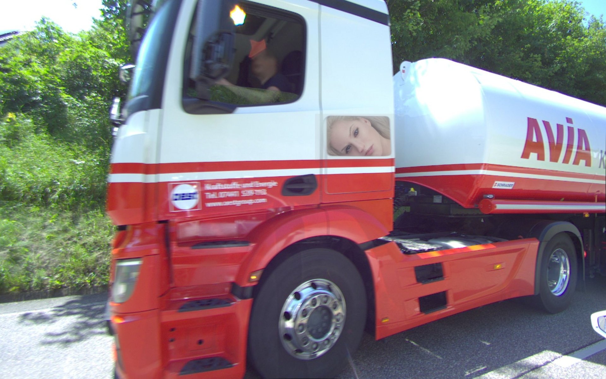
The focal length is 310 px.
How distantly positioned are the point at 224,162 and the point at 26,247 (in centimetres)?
467

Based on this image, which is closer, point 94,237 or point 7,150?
point 94,237

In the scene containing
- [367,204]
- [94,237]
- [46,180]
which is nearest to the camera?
[367,204]

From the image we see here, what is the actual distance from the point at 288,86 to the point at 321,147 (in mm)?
513

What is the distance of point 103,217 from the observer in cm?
572

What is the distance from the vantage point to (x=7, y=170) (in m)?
5.69

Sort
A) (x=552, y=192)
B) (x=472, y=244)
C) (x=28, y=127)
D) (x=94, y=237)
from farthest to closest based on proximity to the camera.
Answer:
(x=28, y=127) > (x=94, y=237) > (x=552, y=192) > (x=472, y=244)

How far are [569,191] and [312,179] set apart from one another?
452cm

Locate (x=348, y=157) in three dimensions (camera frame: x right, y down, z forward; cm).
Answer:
(36, -28, 262)

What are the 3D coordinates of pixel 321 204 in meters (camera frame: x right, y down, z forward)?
(0.13, 0.10, 2.50)

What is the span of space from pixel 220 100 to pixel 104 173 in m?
5.29

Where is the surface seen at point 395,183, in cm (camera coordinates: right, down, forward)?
(83, -7, 287)

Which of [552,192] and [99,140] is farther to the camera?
[99,140]

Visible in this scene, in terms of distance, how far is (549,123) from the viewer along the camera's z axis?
418 cm

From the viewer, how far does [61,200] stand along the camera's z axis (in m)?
5.81

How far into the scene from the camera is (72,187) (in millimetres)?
6019

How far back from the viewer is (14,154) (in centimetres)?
609

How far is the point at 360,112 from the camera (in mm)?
2679

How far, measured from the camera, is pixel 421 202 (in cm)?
305

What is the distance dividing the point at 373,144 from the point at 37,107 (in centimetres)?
854

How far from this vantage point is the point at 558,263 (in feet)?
13.6

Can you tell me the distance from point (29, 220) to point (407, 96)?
6.18 m

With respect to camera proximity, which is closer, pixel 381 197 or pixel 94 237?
pixel 381 197
